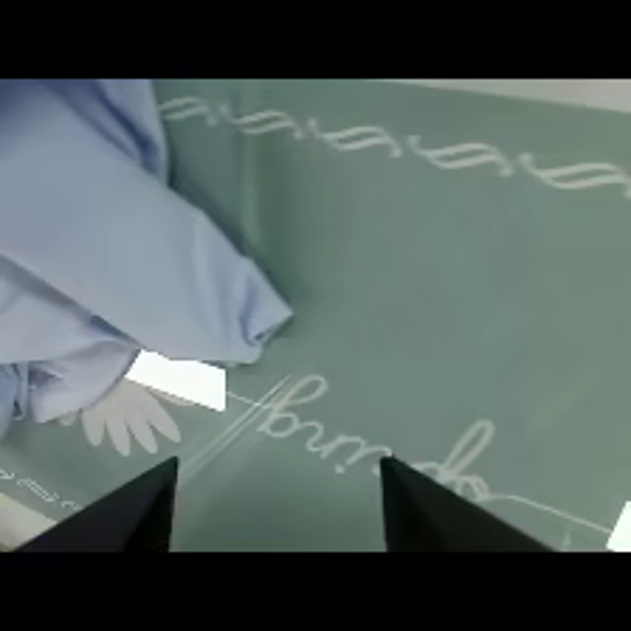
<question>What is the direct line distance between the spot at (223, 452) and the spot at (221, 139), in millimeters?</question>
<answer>143</answer>
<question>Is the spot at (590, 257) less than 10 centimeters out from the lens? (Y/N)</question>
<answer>N</answer>
